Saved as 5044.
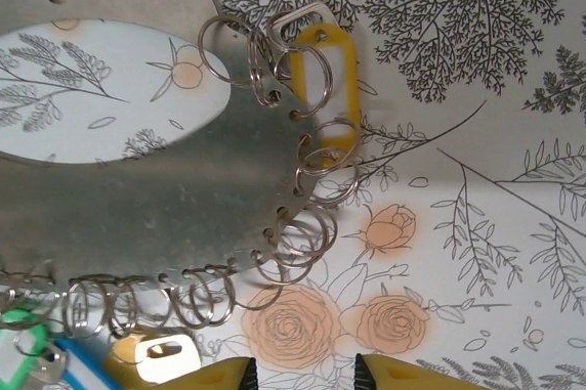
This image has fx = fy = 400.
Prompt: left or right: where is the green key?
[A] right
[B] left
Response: B

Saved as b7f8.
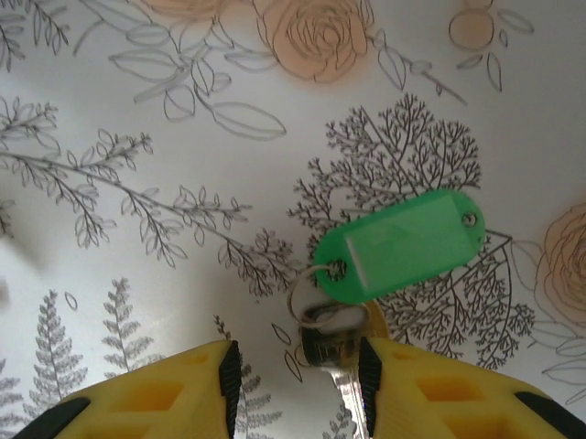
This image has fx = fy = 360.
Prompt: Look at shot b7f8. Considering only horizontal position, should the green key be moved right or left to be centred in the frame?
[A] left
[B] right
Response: A

